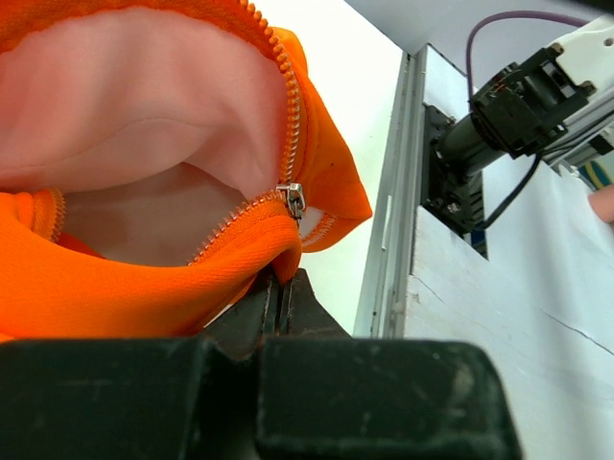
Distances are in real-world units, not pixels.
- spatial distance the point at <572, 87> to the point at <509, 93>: 0.049 metres
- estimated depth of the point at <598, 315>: 0.531 metres
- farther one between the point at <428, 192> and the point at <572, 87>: the point at <428, 192>
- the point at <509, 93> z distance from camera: 0.355 metres
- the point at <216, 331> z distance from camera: 0.085 metres
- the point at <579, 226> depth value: 0.654 metres
